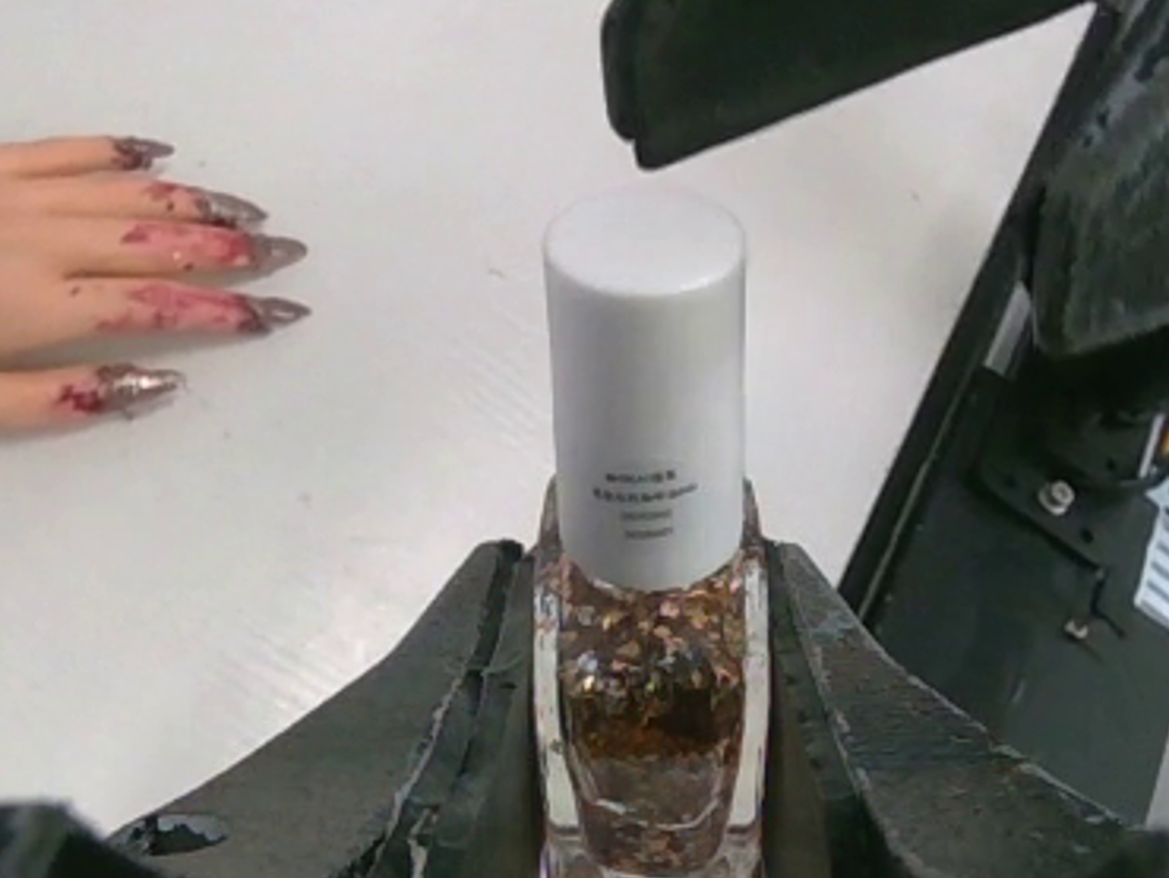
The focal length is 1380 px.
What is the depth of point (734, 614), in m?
0.12
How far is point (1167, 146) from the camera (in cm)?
8.9
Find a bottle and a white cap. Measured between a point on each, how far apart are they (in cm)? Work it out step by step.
Bottle: at (649, 560), depth ≈ 11.5 cm
White cap: at (639, 244), depth ≈ 10.3 cm
Gap across the image ≈ 2.5 cm
Depth gap = 11.5 - 10.3 = 1.2 cm
Total distance = √(gap across the image² + depth gap²) = √(2.5² + 1.2²) = 2.8 cm
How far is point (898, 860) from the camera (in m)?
0.07
